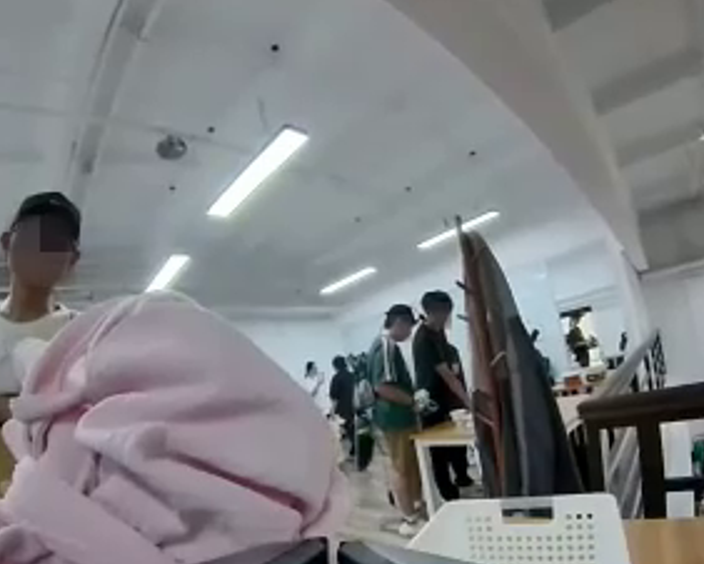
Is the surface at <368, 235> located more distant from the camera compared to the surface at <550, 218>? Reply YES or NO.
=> YES
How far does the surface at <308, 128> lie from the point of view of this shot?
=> About 3.54 m
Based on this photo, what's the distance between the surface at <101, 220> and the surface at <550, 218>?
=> About 5.80 m
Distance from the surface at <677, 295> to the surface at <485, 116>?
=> About 4.89 m
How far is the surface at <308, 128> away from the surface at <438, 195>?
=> About 2.41 m
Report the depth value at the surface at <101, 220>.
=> About 3.88 m
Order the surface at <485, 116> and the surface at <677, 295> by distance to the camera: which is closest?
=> The surface at <485, 116>
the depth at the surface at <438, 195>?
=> About 5.32 m
